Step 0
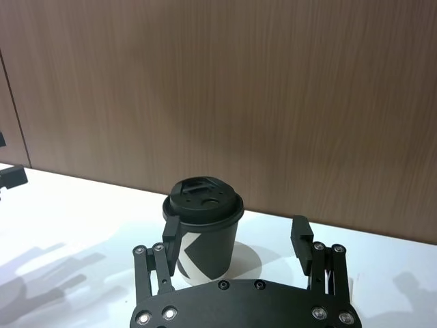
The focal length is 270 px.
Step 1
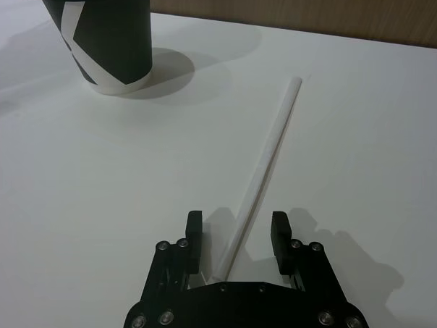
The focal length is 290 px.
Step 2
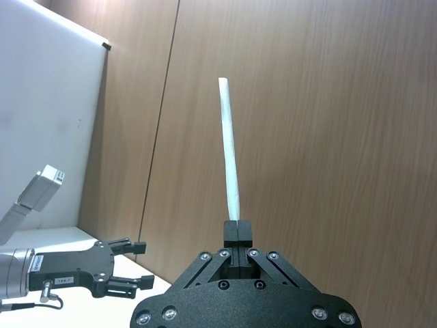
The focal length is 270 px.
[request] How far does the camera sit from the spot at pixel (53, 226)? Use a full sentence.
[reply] The z-distance from the camera to the spot at pixel (53, 226) is 915 millimeters.
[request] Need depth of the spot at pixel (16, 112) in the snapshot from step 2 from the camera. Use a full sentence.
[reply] The spot at pixel (16, 112) in the snapshot from step 2 is at a depth of 772 millimeters.
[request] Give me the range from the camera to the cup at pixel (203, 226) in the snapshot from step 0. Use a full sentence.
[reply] The camera sees the cup at pixel (203, 226) in the snapshot from step 0 at a depth of 264 millimeters.
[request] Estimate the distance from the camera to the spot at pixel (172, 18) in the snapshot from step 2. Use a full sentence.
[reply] From the lens, the spot at pixel (172, 18) in the snapshot from step 2 is about 754 millimeters away.
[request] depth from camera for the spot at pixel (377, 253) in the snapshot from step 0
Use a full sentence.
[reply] The spot at pixel (377, 253) in the snapshot from step 0 lies at roughly 372 millimeters from the camera.
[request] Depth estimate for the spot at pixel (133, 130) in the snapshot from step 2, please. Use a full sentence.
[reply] The estimated depth of the spot at pixel (133, 130) in the snapshot from step 2 from the camera is 825 millimeters.
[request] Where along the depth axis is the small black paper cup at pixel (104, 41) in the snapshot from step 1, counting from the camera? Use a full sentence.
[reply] The small black paper cup at pixel (104, 41) in the snapshot from step 1 sits 221 millimeters from the camera.
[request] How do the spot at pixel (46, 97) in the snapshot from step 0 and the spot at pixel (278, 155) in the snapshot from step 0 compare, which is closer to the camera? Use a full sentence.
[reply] Depth-wise, of the spot at pixel (46, 97) in the snapshot from step 0 and the spot at pixel (278, 155) in the snapshot from step 0, the nearer is the spot at pixel (278, 155) in the snapshot from step 0.
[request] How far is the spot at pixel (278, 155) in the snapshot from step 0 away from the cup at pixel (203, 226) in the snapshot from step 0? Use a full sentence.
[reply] The distance of the spot at pixel (278, 155) in the snapshot from step 0 from the cup at pixel (203, 226) in the snapshot from step 0 is about 205 millimeters.
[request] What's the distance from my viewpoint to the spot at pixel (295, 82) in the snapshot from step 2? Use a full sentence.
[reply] Measured from the camera, the spot at pixel (295, 82) in the snapshot from step 2 is 525 millimeters away.
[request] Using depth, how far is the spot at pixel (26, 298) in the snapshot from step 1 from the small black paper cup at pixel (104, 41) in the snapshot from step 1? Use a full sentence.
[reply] The distance of the spot at pixel (26, 298) in the snapshot from step 1 from the small black paper cup at pixel (104, 41) in the snapshot from step 1 is about 182 millimeters.
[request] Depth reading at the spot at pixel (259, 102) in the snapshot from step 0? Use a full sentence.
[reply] The spot at pixel (259, 102) in the snapshot from step 0 appears at a camera distance of 400 millimeters.
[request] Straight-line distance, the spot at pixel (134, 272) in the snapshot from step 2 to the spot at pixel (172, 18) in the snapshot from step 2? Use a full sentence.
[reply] The spot at pixel (134, 272) in the snapshot from step 2 and the spot at pixel (172, 18) in the snapshot from step 2 are 707 millimeters apart.
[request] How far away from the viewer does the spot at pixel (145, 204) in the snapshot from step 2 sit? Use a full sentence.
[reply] The distance from the camera to the spot at pixel (145, 204) in the snapshot from step 2 is 770 millimeters.
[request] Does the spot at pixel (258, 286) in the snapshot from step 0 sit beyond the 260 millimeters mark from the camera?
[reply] Nope.
